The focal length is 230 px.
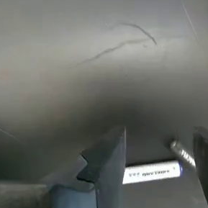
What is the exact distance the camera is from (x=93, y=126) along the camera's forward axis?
6.84 inches

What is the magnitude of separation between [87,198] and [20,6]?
0.154m

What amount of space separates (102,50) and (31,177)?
0.106m

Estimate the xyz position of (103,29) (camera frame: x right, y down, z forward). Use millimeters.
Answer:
(0, -53, 168)

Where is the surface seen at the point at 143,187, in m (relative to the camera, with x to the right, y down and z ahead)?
(0.030, 0.063, 0.175)

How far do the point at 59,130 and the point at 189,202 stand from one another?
0.114m

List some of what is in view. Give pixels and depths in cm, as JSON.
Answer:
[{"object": "batteries", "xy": [152, 173], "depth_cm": 17.4}]

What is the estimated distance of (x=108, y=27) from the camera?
16.7cm

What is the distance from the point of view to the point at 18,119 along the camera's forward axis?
17.5 cm

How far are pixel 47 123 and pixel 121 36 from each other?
0.270ft

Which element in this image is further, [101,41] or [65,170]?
[101,41]

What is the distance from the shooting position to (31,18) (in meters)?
0.169

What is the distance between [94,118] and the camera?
0.569 feet

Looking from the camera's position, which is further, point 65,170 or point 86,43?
point 86,43

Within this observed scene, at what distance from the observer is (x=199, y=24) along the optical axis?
0.538 feet

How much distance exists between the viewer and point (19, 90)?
0.173 meters

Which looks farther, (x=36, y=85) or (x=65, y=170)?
(x=36, y=85)

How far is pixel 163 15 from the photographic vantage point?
165mm
